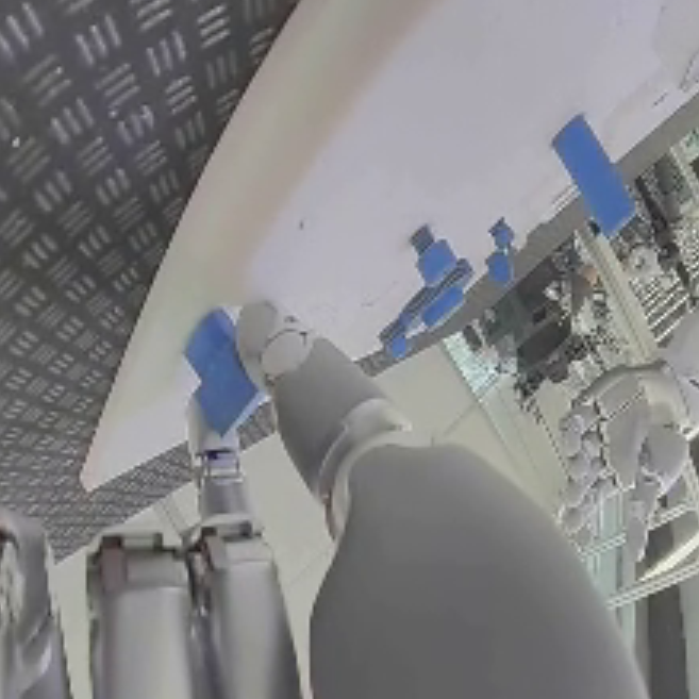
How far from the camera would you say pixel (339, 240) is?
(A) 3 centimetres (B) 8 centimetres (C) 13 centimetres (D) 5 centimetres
(C)
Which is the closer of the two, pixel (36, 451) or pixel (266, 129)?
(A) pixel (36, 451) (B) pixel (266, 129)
(B)
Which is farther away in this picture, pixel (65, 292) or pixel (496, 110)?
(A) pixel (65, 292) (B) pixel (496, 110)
(B)
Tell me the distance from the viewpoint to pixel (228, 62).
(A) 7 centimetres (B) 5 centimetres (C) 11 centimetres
(A)
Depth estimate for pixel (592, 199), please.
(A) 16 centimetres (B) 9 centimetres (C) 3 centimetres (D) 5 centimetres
(A)
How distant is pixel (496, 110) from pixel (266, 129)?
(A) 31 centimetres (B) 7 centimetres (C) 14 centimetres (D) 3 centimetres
(B)
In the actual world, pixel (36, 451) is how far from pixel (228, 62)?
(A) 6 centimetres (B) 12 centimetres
(B)
